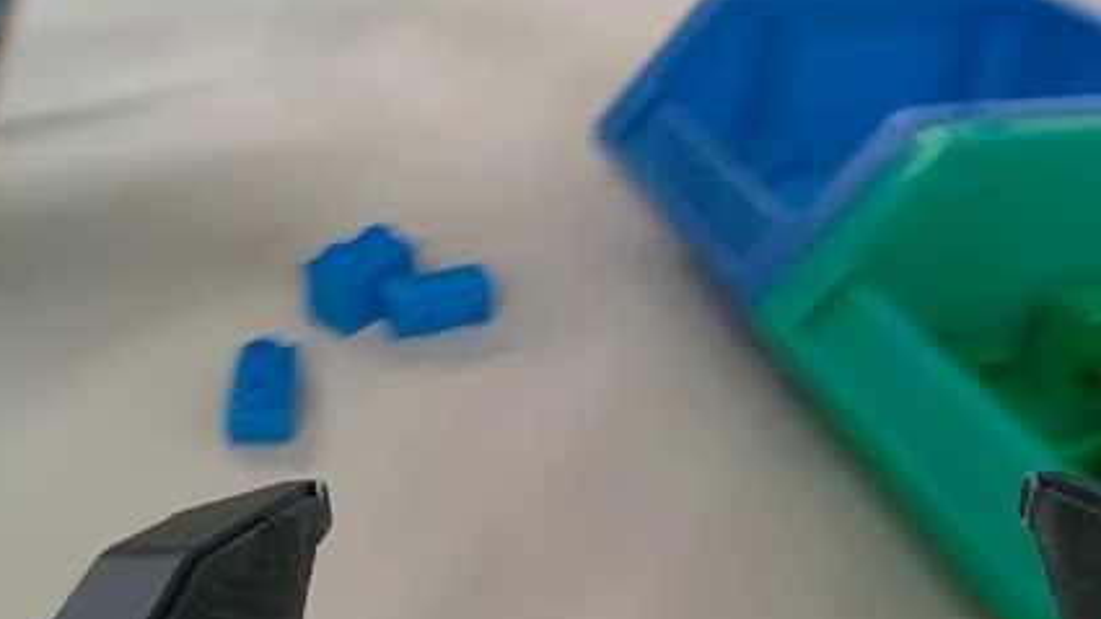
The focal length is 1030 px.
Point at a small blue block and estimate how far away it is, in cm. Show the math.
Location: (265, 397)
Endpoints: (229, 392), (299, 392)
Size in the image = 299 - 229 = 70 px
True size ≈ 1.7 cm
Distance = focal length * true size / size in the image = 1030 * 1.7 / 70 = 25.0 cm
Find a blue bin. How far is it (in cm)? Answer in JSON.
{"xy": [783, 91], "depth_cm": 35.7}
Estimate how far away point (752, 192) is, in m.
0.28
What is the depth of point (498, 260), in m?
0.33
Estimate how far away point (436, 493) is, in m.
0.24
